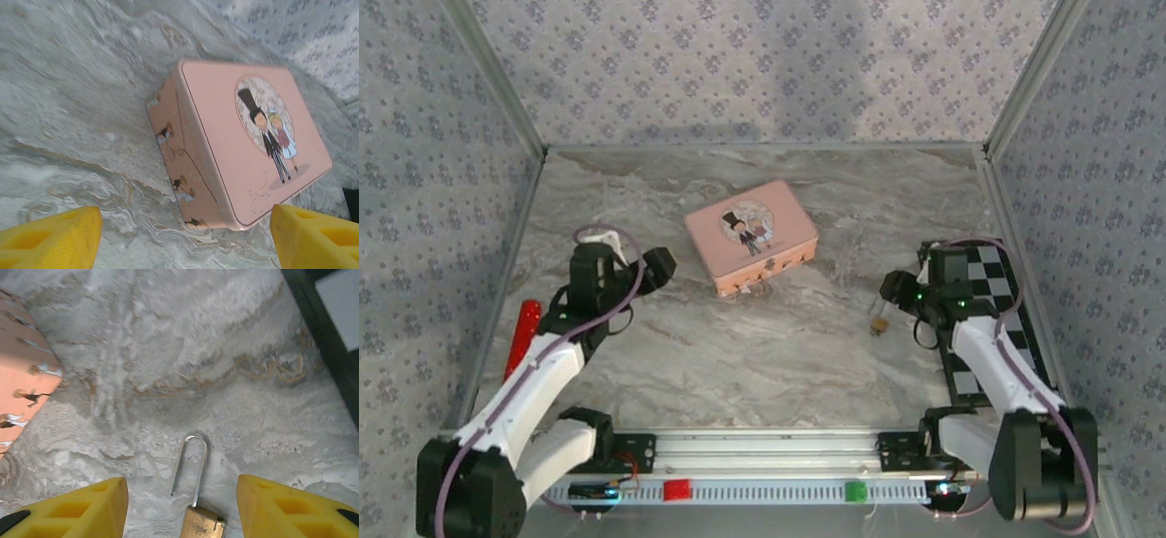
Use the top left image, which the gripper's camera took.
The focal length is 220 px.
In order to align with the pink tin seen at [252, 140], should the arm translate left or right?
Right
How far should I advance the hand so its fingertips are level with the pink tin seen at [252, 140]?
6.0 inches
